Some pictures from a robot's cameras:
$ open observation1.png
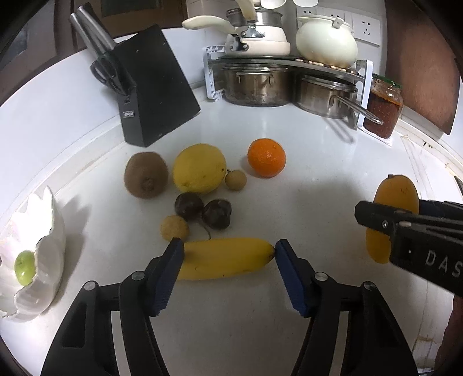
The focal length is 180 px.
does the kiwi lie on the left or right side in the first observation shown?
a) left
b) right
a) left
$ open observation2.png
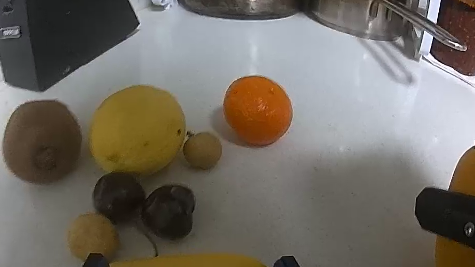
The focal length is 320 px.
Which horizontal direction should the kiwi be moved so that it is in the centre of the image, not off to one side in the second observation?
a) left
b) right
b) right
